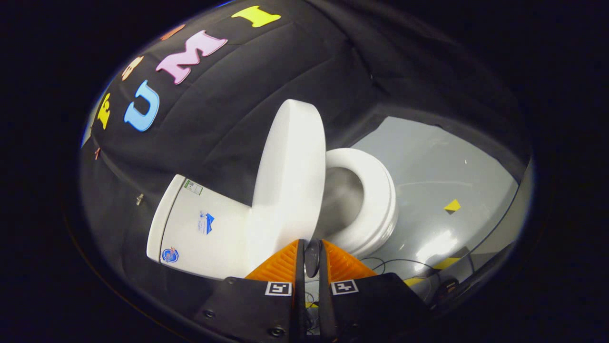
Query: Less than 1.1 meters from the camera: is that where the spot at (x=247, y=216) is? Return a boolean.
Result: True
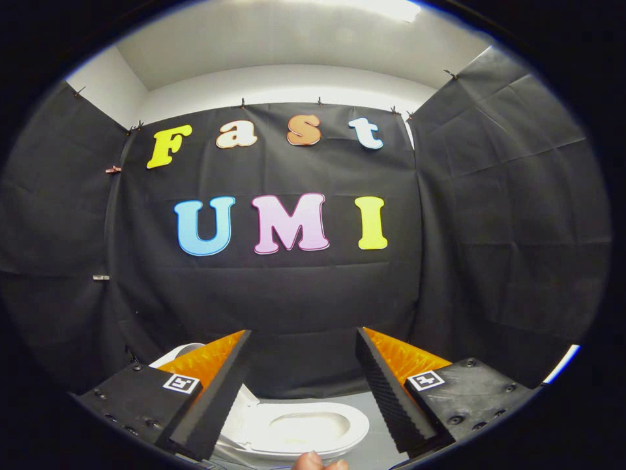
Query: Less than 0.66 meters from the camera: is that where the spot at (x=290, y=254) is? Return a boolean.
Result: False
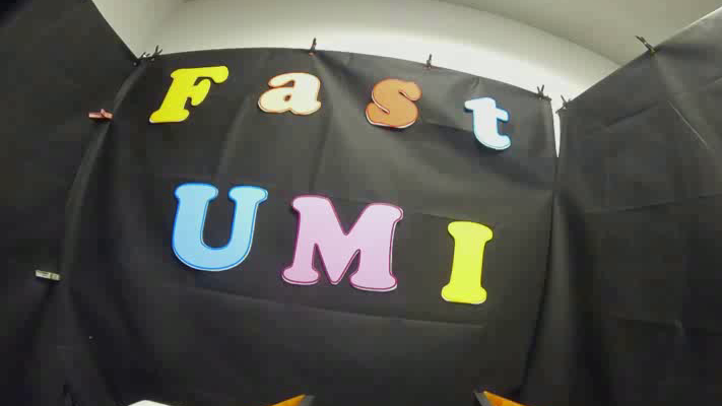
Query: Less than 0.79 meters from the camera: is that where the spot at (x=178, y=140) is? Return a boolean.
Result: False
